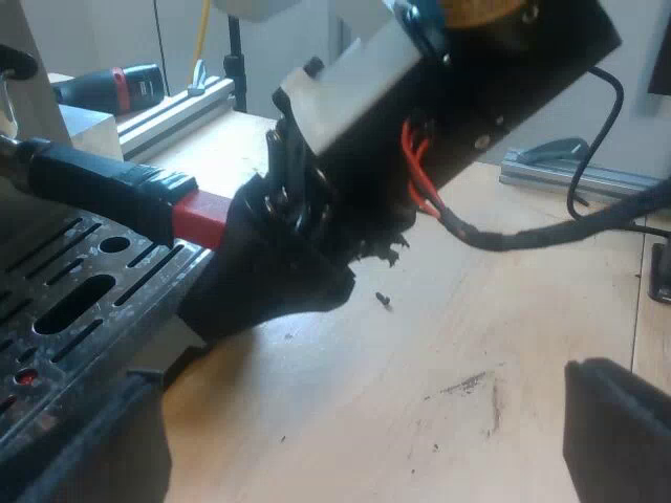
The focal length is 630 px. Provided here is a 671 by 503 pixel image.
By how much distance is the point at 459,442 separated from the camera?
35.9 centimetres

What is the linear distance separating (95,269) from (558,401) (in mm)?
292

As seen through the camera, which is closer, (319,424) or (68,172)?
(68,172)

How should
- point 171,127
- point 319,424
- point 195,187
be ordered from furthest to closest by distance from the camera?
point 171,127
point 319,424
point 195,187

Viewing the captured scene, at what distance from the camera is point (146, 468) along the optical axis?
0.11 metres

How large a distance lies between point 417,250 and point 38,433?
314 millimetres

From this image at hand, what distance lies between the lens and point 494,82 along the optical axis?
0.22 m

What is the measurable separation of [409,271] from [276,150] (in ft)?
0.82

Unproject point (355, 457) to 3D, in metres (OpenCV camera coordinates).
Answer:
(0.006, 0.104, 0.348)

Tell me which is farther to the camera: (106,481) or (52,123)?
(52,123)

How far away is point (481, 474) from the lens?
0.34 metres

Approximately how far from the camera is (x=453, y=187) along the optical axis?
0.61 m

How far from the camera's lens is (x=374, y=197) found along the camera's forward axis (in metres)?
0.25

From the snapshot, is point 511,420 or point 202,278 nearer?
point 202,278

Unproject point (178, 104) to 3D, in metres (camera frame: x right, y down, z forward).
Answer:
(-0.176, -0.174, 0.681)

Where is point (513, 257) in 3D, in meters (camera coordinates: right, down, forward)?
(0.137, -0.008, 0.515)

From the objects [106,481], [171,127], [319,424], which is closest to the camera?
[106,481]

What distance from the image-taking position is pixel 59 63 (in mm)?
1360

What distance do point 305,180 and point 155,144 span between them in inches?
17.02

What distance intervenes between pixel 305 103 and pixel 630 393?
0.565ft

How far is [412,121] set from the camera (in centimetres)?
23.2

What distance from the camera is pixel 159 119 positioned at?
643mm

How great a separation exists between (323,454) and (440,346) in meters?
0.12
